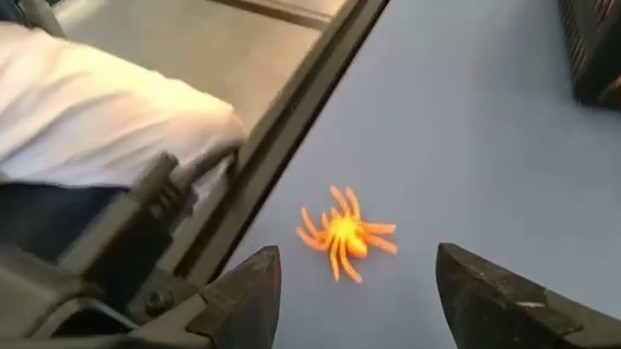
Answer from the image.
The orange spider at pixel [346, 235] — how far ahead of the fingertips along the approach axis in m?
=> Something like 0.027 m.
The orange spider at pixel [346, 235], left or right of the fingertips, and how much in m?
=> Approximately 0.002 m left.
